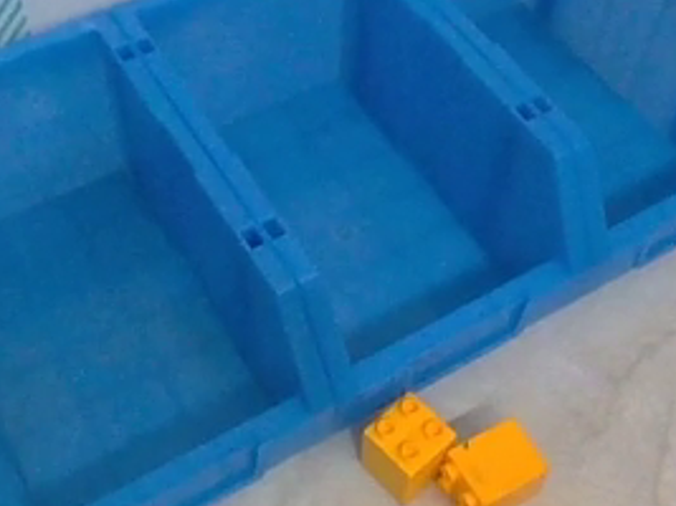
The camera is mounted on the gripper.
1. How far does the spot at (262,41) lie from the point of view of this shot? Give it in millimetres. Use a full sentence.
The range from the camera to the spot at (262,41) is 587 mm.
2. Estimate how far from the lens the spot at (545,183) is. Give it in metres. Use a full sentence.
Looking through the camera, the spot at (545,183) is about 0.493 m away.
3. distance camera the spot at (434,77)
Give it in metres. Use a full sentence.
Seen from the camera, the spot at (434,77) lies at a depth of 0.546 m.
